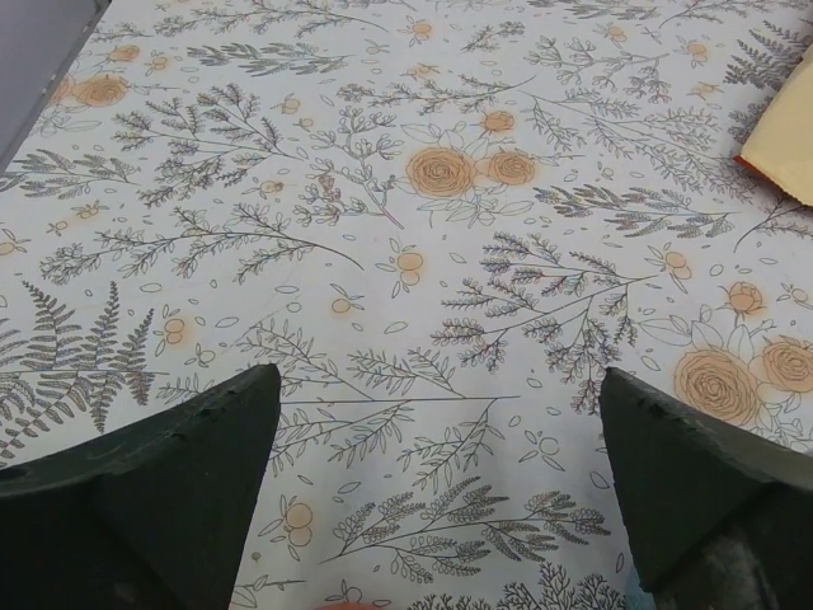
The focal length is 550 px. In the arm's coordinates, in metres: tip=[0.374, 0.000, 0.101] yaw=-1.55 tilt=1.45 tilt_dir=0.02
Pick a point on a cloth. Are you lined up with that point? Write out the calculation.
Cloth: pixel (408, 197)
Spot straight below the gripper: (430, 475)
Error right in the image ≈ -0.015 m
Error up in the image ≈ 0.150 m
Image right, in the arm's axes = (cos(yaw), sin(yaw)) = (cos(-1.55), sin(-1.55)) = (0.021, -1.000)
Image up, in the arm's axes = (-sin(yaw), cos(yaw)) = (1.000, 0.021)
Move = error right × image right + error up × image up = -0.015 × (0.021, -1.000) + 0.150 × (1.000, 0.021) = (0.150, 0.018) m
Target = tip + move = (0.374, 0.000) + (0.150, 0.018) = (0.524, 0.018) m
Length of the move = √(0.150² + 0.018²) = 0.151 m
Lined up (within 0.02 m)? 0.151 ≥ 0.02, so no
